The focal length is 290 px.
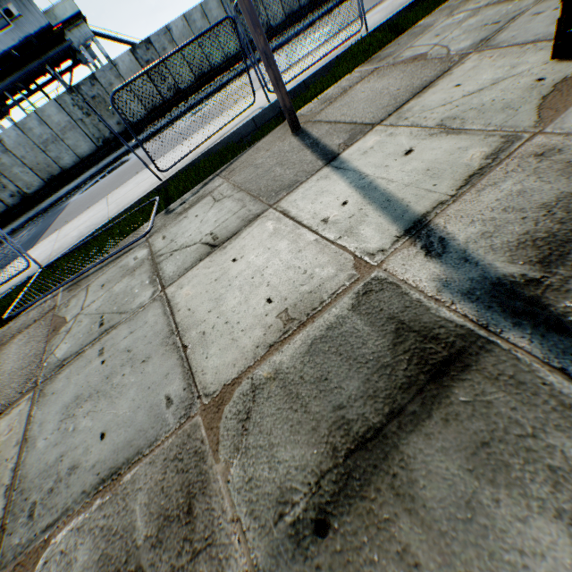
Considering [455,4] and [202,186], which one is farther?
[455,4]

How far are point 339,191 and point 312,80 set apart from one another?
238 inches

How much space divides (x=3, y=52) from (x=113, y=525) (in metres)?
25.3

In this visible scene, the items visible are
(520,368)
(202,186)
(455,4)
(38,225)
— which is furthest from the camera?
(38,225)

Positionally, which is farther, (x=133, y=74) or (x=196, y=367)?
(x=133, y=74)

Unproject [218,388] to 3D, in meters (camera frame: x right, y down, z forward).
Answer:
(-0.57, 0.86, 2.40)

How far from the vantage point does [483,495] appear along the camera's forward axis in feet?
4.37

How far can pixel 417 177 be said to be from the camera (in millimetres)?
3070

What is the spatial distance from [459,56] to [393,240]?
424 centimetres

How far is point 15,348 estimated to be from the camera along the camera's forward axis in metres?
4.78

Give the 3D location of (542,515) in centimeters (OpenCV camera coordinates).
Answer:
(109, 98, 122)

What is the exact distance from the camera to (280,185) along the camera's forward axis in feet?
14.5

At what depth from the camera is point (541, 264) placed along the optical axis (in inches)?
75.0

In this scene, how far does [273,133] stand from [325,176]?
9.83 feet

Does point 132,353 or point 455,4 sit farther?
point 455,4

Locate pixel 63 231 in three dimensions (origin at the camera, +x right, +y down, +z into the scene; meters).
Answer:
(-7.02, -1.71, 9.04)

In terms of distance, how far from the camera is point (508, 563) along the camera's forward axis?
117 centimetres

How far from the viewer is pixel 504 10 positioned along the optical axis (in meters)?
5.06

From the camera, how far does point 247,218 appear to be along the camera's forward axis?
4176mm

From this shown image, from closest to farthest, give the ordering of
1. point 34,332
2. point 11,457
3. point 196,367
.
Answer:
1. point 196,367
2. point 11,457
3. point 34,332

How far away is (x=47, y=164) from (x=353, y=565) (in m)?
22.4

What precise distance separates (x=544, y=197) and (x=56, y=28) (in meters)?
26.8

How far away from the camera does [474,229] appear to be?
7.61 ft
